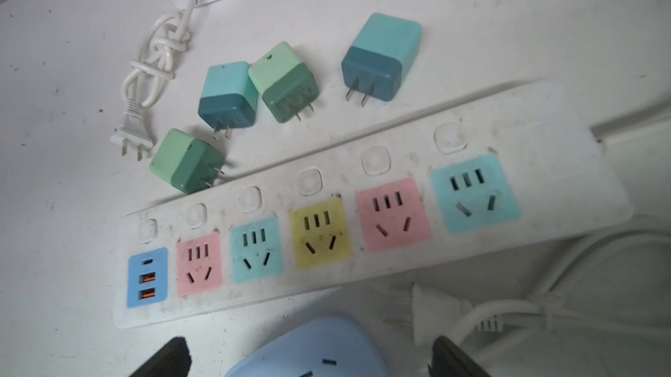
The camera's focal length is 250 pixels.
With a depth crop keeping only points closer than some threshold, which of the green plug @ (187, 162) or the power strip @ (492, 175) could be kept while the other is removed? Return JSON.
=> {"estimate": "the power strip"}
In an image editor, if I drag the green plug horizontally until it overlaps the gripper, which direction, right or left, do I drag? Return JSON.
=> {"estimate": "right"}
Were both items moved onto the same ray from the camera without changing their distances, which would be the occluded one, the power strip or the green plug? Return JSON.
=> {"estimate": "the green plug"}
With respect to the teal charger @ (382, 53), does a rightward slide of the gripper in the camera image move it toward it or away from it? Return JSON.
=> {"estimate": "toward it"}
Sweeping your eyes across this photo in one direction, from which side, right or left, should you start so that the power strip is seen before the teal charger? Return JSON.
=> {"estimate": "right"}
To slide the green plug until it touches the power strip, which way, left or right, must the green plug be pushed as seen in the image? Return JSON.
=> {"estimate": "right"}
